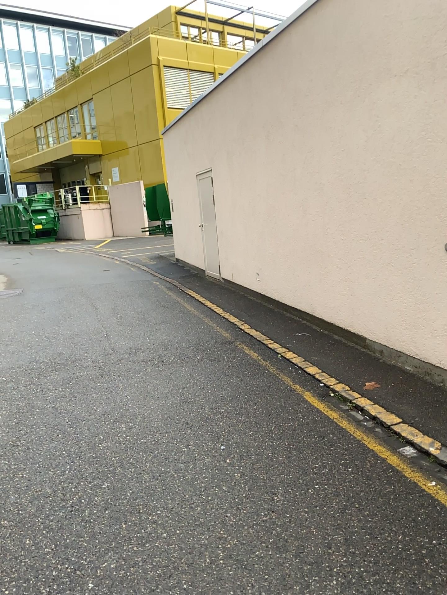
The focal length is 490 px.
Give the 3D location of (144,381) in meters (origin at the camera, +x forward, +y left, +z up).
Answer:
(4.54, 0.72, -0.83)

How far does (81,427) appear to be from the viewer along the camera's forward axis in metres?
3.67

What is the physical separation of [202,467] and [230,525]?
592 mm

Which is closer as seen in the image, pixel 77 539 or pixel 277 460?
pixel 77 539

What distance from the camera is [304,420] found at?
363 centimetres

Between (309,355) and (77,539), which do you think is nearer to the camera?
(77,539)

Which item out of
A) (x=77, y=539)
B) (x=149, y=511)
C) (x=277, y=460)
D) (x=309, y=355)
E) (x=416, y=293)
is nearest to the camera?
(x=77, y=539)

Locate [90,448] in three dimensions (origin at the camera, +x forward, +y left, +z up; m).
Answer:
(3.35, 0.89, -1.07)

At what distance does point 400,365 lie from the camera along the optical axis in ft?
14.5

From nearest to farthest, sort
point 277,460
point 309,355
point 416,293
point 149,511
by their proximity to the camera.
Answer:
point 149,511 → point 277,460 → point 416,293 → point 309,355

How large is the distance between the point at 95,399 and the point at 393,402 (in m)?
2.42

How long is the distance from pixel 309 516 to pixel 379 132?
10.5ft

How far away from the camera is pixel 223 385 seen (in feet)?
14.3

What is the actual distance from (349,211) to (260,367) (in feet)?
5.77

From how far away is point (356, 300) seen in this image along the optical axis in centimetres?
497

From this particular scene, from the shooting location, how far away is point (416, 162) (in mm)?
3869

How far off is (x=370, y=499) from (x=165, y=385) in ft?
7.24

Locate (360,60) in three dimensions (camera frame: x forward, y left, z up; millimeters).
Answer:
(4418, -1237, 2065)

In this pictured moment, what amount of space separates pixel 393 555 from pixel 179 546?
990mm

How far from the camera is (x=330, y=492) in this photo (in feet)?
8.95

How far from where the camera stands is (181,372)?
4723mm

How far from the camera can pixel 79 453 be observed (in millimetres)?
3289
